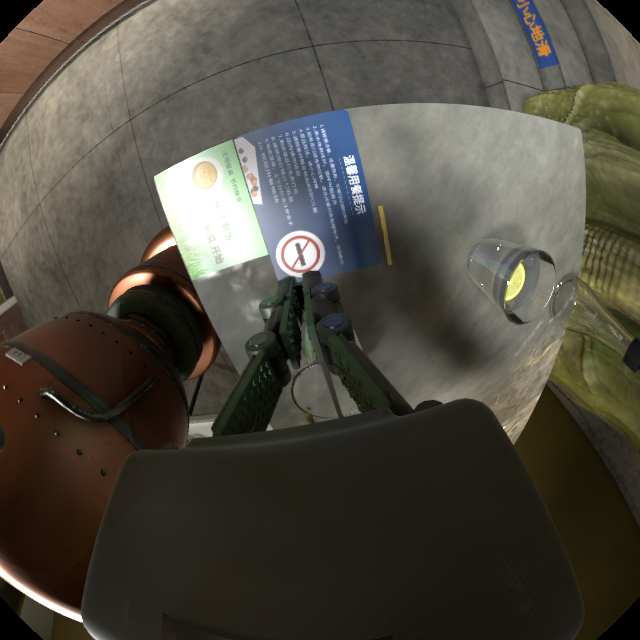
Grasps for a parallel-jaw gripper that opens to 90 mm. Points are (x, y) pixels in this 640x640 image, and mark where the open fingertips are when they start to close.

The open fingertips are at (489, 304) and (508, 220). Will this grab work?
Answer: No

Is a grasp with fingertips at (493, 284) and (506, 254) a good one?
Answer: No

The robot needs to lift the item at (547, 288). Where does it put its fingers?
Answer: [[482, 303], [515, 234]]

